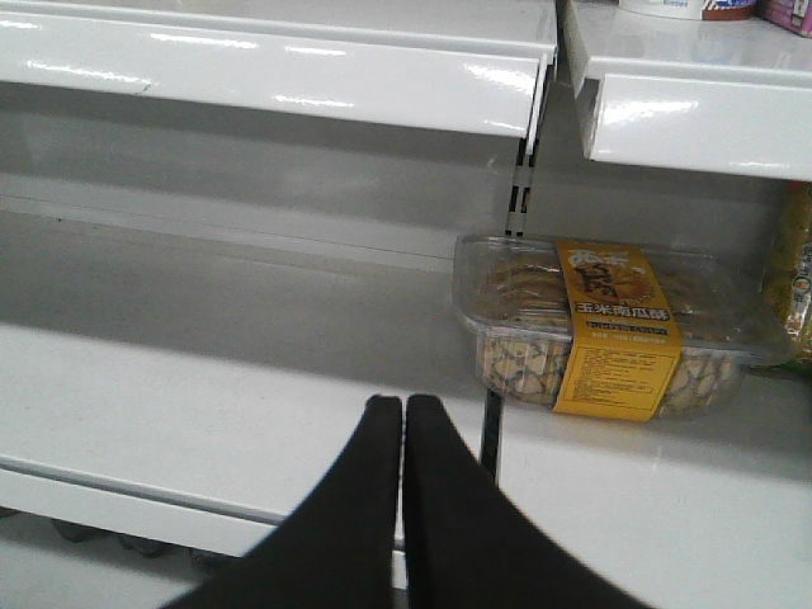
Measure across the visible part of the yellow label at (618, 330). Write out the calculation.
Physical span ≈ 7.2 cm
Endpoints: (574, 329), (678, 332)
Span in the image = √((678 − 574)² + (332 − 329)²) = 104 px
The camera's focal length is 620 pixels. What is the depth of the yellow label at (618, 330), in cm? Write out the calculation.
Depth = focal length × physical span ÷ span in the image = 620 × 7.2 ÷ 104 = 42.9 cm
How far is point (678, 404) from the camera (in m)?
0.475
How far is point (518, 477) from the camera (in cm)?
44.3
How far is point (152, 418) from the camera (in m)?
0.480
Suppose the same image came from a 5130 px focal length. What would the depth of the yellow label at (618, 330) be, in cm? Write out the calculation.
Depth = focal length × physical span ÷ span in the image = 5130 × 7.2 ÷ 104 = 355.2 cm
